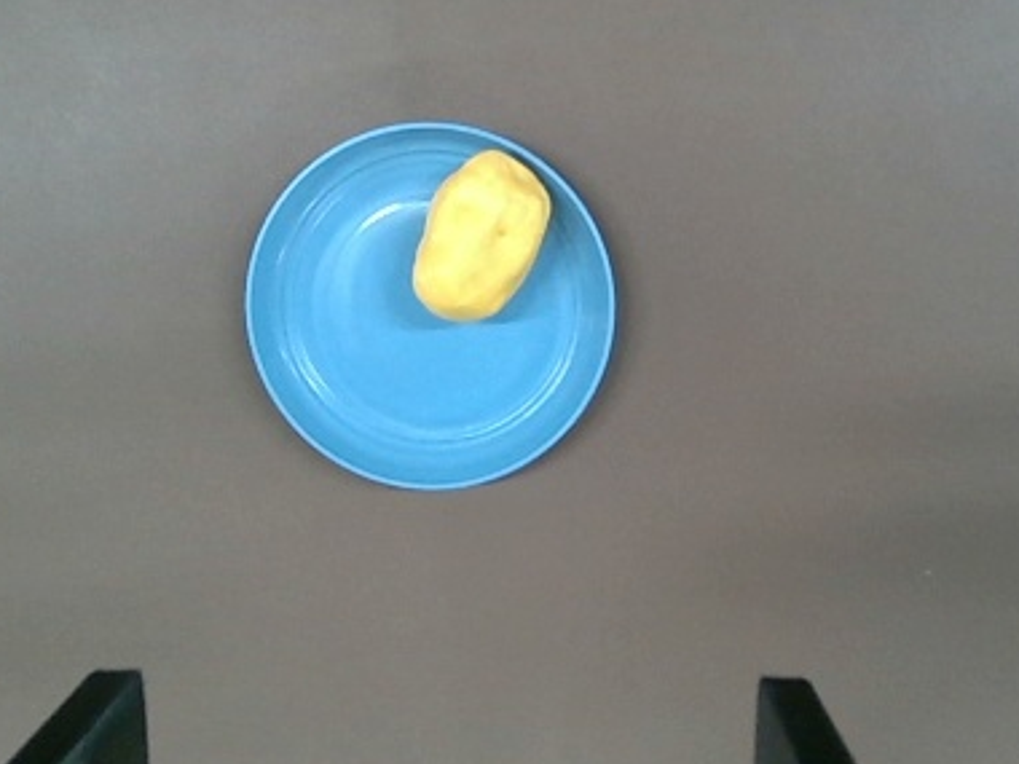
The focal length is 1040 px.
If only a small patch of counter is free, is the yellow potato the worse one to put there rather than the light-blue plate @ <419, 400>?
no
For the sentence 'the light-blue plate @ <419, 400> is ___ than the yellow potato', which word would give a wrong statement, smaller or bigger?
smaller
